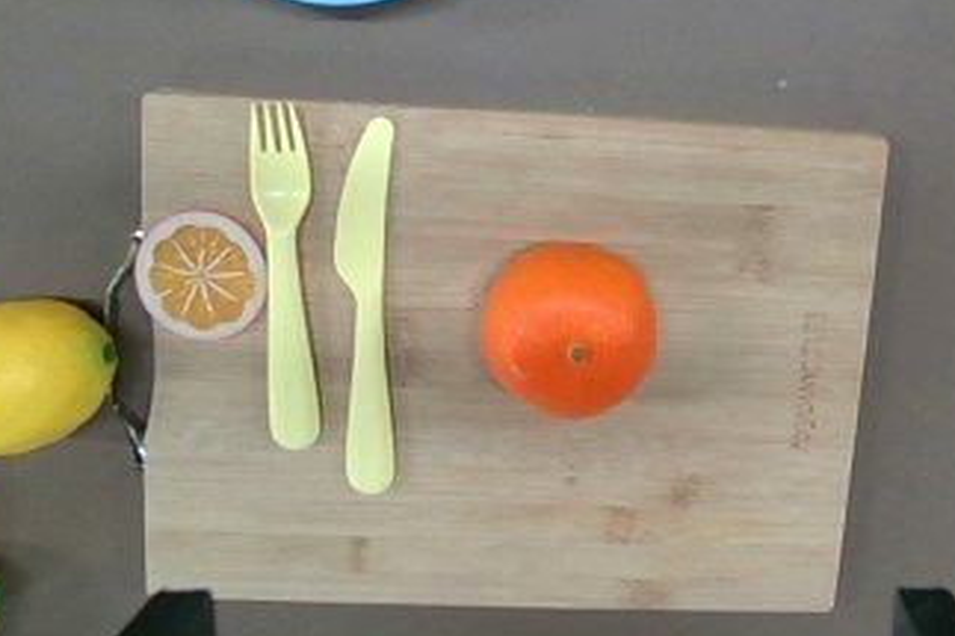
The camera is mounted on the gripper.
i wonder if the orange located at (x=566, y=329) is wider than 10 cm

no

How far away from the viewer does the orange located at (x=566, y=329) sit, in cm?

47.0 cm

